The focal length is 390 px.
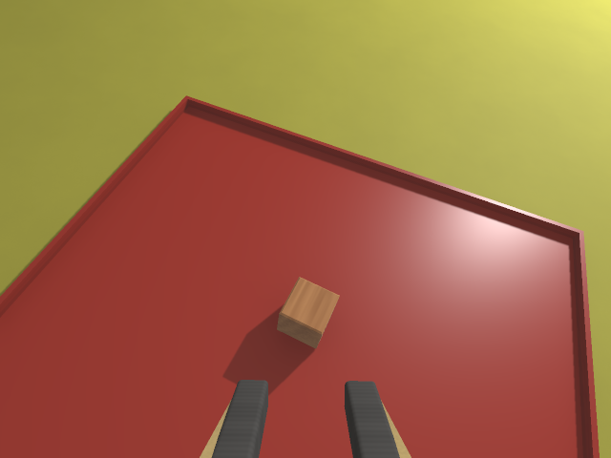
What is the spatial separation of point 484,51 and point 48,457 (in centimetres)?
49.7

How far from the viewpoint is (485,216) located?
289mm

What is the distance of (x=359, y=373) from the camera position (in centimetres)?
21.5

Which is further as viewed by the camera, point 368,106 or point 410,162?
point 368,106

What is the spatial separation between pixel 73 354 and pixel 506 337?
0.24 meters

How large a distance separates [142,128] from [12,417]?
20.6 cm

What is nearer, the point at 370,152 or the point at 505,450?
the point at 505,450

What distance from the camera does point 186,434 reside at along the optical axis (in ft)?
0.62

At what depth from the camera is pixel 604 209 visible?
31.1cm

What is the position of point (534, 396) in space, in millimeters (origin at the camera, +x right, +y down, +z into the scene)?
(126, 92, 218)

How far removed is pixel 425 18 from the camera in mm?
456

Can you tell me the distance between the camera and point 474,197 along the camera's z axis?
0.29 m

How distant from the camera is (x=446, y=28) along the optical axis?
0.45 meters

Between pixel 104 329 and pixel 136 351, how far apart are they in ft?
0.07

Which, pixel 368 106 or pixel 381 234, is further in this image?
pixel 368 106

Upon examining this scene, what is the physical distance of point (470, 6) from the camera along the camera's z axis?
48.6 cm

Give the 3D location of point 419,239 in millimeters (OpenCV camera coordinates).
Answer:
(78, 8, 270)

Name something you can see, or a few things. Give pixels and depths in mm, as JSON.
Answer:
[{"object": "block", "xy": [306, 312], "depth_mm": 205}, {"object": "tray", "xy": [220, 277], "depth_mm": 238}]
